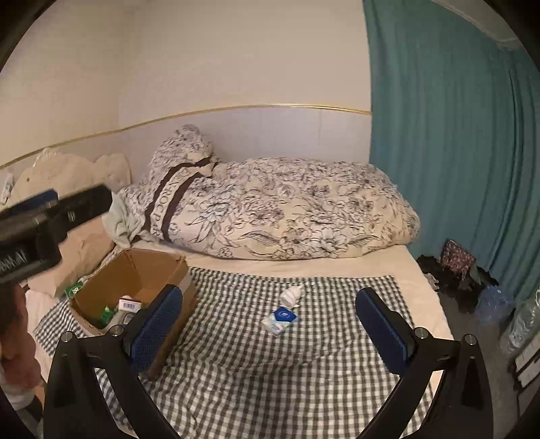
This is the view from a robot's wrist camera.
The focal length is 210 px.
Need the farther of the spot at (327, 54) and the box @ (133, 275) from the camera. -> the spot at (327, 54)
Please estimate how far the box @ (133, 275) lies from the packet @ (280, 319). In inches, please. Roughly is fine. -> ~18 inches
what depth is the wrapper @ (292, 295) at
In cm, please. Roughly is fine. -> ~51 centimetres
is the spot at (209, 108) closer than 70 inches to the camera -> yep
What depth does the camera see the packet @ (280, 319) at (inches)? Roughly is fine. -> ~18 inches
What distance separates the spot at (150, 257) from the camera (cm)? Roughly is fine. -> ~49 centimetres
